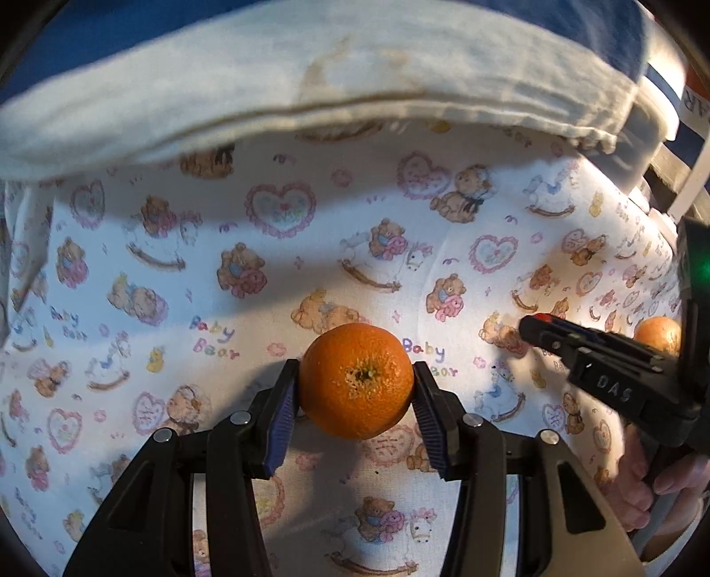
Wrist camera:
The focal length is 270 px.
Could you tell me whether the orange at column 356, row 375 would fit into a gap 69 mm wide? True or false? true
